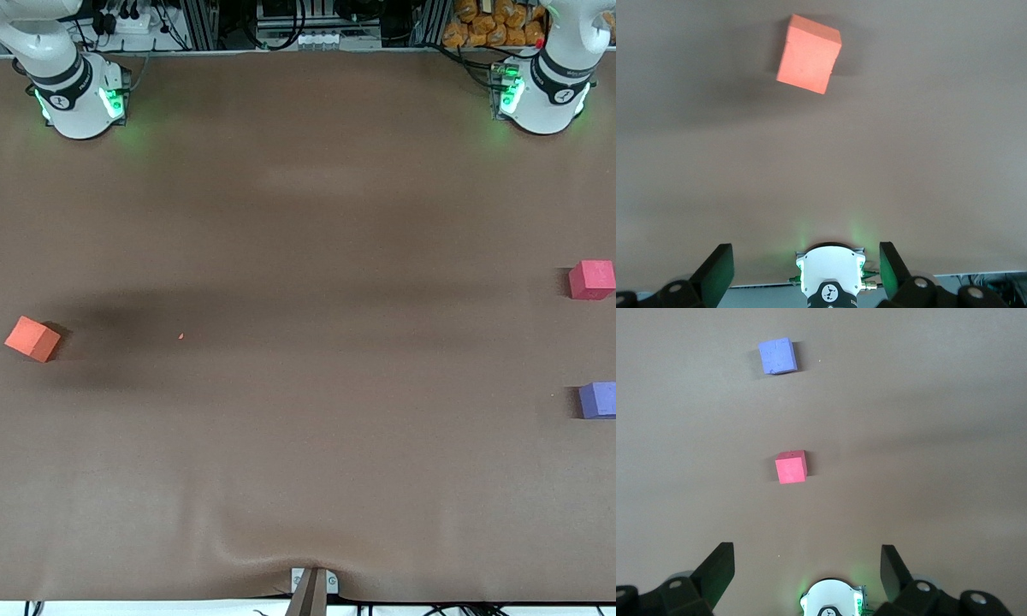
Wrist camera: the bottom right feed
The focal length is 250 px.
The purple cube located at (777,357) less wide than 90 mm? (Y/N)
Y.
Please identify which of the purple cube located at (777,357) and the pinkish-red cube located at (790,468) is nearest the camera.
purple cube
